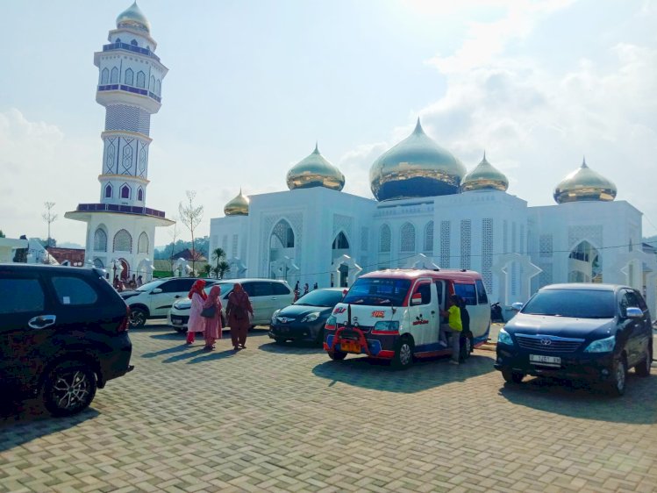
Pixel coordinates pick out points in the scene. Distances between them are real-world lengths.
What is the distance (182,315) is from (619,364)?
945 cm

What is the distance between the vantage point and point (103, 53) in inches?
1640

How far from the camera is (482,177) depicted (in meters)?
29.7

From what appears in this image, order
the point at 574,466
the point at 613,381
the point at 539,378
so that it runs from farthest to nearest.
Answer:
the point at 539,378 → the point at 613,381 → the point at 574,466

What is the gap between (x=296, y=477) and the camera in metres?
3.65

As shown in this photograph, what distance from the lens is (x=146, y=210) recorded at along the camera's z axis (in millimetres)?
41577

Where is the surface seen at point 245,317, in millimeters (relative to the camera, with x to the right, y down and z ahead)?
(-1739, 1474, 10392)

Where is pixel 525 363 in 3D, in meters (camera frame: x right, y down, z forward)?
(2.71, 1.61, 6.82)

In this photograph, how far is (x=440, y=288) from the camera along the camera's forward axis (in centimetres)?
973

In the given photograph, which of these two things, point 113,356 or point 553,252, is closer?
point 113,356

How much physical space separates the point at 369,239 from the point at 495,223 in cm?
856

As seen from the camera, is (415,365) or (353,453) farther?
(415,365)

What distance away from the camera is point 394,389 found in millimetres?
6784

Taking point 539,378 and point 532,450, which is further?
point 539,378

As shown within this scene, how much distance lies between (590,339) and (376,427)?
3.42 meters

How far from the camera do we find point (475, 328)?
10669 millimetres

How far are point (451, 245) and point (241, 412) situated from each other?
73.6 ft

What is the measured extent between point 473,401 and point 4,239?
2287cm

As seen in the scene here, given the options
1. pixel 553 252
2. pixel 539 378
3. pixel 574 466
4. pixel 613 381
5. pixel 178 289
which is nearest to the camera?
pixel 574 466

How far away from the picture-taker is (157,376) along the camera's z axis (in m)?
7.23

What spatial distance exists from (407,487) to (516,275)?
75.1 ft

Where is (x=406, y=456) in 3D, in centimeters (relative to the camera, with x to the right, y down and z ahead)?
(65, 175, 414)

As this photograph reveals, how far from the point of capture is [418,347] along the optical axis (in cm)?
876
